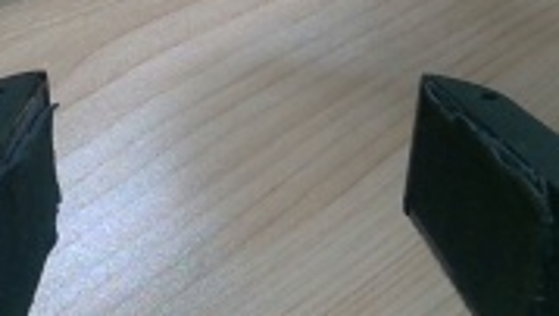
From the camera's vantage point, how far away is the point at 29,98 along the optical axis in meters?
0.10

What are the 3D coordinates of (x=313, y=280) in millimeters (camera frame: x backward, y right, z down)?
(-182, 8, 32)

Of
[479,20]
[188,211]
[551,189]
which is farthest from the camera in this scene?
[479,20]

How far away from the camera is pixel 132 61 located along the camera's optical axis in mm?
195

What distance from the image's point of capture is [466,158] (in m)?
0.10

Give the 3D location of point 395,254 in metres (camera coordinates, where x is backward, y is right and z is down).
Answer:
(-0.195, 0.031, 0.027)

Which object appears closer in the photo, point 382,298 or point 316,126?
point 382,298

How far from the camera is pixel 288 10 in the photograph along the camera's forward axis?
22.7cm

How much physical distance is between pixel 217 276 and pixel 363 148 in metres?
0.06

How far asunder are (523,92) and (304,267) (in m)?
0.11

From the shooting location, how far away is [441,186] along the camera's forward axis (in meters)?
0.11

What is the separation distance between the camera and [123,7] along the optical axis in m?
0.20

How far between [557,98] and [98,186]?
0.17m

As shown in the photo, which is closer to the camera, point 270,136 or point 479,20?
point 270,136

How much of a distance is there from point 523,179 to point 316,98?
129 mm

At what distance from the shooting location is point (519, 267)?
0.09 meters

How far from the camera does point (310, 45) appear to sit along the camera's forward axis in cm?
22.2

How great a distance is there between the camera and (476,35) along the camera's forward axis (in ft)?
0.83

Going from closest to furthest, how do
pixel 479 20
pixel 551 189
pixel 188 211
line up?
pixel 551 189, pixel 188 211, pixel 479 20

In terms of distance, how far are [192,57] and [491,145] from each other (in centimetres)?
12.6

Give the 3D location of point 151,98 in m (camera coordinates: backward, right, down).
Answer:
(-0.191, -0.037, -0.017)

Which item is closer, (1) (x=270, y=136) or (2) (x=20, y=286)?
(2) (x=20, y=286)

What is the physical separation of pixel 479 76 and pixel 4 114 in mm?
187
